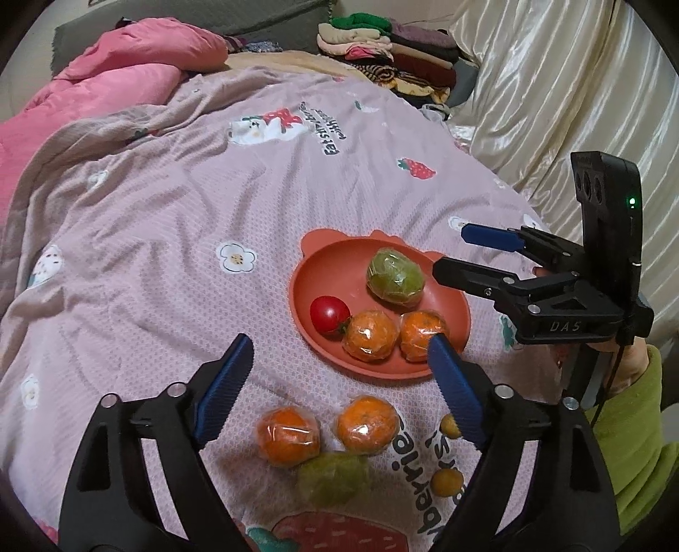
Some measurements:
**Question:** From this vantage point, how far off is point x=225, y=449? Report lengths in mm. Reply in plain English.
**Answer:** The camera is separated from point x=225, y=449 by 127 mm.

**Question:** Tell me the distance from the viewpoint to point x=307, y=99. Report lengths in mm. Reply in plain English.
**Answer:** The camera sees point x=307, y=99 at a depth of 516 mm.

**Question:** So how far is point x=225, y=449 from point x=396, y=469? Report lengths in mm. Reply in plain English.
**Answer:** A straight line from point x=225, y=449 to point x=396, y=469 would be 120 mm long.

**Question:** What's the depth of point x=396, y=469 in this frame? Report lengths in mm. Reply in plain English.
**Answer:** The estimated depth of point x=396, y=469 from the camera is 148 mm.

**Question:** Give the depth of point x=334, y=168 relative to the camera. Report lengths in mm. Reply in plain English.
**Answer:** Point x=334, y=168 has a depth from the camera of 331 mm.

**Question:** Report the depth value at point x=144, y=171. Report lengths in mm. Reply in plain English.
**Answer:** The camera's distance to point x=144, y=171 comes out to 250 mm.

